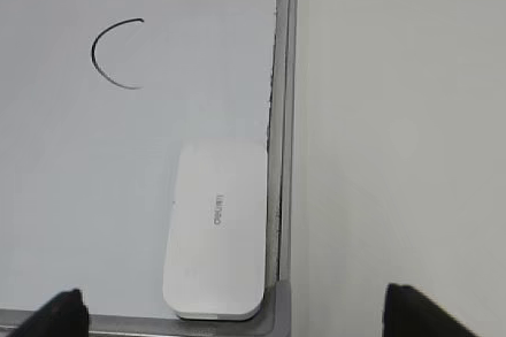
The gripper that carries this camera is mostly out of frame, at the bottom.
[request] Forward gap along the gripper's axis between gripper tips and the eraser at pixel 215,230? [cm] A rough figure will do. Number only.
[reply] 22
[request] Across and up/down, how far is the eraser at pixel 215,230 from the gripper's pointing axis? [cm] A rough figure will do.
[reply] left: 1, then down: 9
